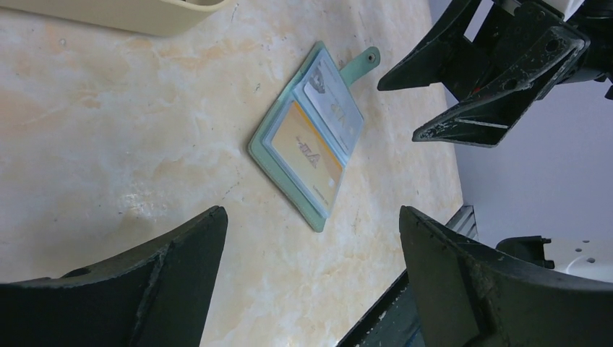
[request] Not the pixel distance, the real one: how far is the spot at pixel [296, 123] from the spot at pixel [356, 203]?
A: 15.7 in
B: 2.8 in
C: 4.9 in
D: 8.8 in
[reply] C
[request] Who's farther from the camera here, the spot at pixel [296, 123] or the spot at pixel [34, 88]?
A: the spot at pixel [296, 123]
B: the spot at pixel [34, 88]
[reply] A
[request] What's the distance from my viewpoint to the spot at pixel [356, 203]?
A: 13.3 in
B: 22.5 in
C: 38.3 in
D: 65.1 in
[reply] A
